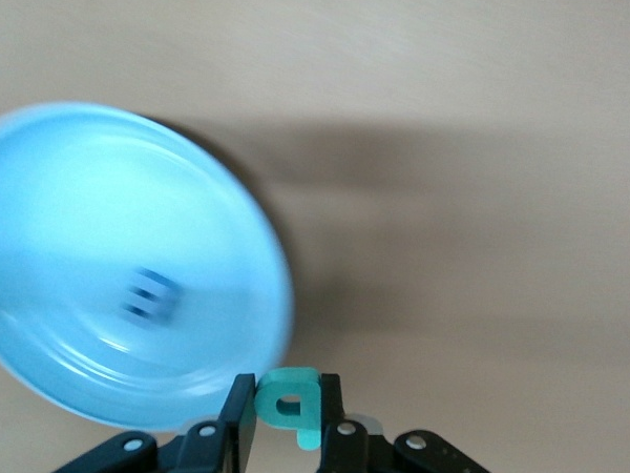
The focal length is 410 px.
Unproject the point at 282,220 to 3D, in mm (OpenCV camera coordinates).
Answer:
(-18, -9, 228)

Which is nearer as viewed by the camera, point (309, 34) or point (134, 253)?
point (309, 34)

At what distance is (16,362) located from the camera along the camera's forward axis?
251 mm

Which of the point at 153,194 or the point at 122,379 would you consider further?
the point at 122,379

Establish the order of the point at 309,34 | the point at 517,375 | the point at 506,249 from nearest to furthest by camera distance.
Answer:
the point at 309,34
the point at 506,249
the point at 517,375

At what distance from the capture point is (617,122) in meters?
0.20

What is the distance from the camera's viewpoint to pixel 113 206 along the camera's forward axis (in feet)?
0.75

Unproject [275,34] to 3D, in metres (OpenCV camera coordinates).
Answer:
(-0.019, -0.098, 0.197)

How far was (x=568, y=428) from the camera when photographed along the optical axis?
258 millimetres

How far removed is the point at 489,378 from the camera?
0.25 m

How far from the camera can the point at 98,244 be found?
0.24m

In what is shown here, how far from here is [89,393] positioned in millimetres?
261

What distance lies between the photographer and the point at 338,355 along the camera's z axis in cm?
25.4

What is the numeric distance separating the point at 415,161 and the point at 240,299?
0.12 meters

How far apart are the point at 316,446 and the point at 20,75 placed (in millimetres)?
235

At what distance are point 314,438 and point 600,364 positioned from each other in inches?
7.63

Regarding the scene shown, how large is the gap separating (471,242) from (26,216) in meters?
0.25
